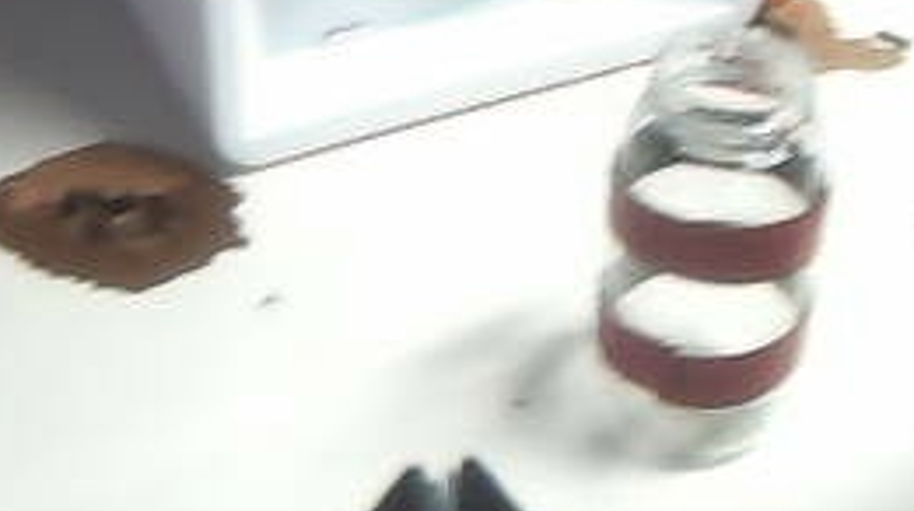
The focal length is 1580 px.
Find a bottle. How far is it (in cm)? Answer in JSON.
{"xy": [723, 169], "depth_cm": 45.3}
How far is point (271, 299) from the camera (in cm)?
58.3
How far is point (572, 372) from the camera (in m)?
0.55
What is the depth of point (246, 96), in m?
0.64
